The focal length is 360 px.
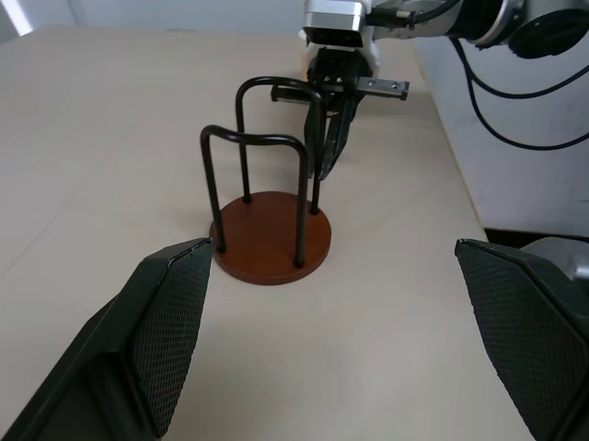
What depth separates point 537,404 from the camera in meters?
0.069

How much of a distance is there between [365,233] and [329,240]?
37 mm

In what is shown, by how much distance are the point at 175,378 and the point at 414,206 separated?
300 mm

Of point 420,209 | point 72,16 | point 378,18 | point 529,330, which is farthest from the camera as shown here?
point 72,16

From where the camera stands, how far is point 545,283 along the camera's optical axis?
69mm

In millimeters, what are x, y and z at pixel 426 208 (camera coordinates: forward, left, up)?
(337, -123, 13)

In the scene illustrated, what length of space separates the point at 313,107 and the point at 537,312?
0.216m

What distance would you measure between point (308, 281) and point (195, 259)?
0.650ft

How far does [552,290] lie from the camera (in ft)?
0.220

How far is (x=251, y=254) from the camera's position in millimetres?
287

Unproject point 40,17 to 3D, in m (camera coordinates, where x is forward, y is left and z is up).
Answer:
(0.852, 0.603, 0.487)

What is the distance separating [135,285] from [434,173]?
0.360 metres

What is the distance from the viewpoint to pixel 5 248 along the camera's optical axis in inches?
12.07

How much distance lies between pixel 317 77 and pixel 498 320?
0.859 feet

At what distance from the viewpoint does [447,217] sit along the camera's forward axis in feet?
1.077

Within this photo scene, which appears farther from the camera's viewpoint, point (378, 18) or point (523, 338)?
point (378, 18)

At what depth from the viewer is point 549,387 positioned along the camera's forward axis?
0.065 m

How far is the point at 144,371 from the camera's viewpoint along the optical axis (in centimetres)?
6.3

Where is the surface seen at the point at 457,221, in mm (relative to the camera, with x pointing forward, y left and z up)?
(325, -146, 0)

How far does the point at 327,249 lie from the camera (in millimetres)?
291

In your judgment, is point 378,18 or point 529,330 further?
point 378,18

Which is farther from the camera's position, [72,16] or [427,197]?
[72,16]

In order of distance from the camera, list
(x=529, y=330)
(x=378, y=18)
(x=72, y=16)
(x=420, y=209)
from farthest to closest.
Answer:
(x=72, y=16) → (x=420, y=209) → (x=378, y=18) → (x=529, y=330)
